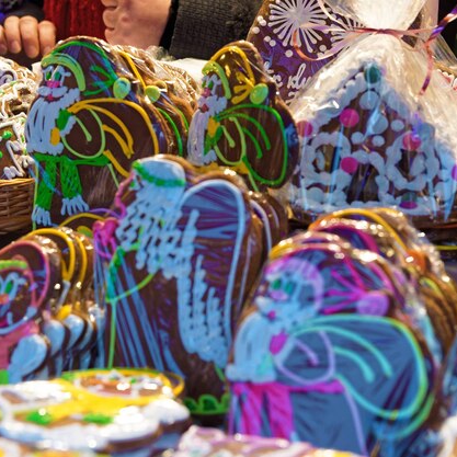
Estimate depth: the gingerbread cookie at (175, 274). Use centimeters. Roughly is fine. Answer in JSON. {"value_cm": 108}
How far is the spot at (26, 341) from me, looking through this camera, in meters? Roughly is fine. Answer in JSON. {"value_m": 1.08}
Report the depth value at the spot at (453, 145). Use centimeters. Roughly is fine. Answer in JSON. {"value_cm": 128}
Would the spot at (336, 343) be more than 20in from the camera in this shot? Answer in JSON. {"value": true}
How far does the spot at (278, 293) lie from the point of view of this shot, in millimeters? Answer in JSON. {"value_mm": 975}
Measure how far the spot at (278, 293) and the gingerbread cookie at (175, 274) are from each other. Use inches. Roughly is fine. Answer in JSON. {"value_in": 5}
